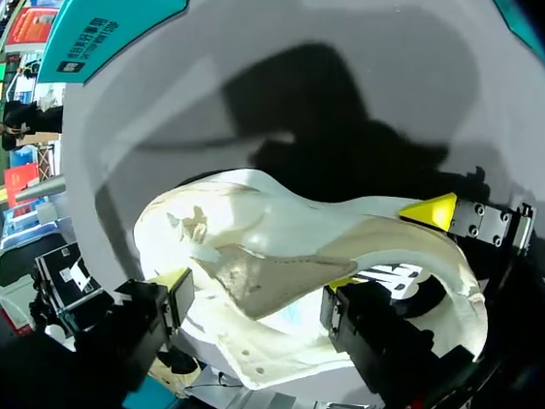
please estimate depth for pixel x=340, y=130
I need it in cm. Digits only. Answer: 14.0
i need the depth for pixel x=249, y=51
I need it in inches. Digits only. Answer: 5.6
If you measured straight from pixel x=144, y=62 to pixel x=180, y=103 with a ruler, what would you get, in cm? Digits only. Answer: 11.2
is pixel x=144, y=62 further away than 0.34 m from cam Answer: No.
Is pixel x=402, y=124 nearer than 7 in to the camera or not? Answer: Yes.
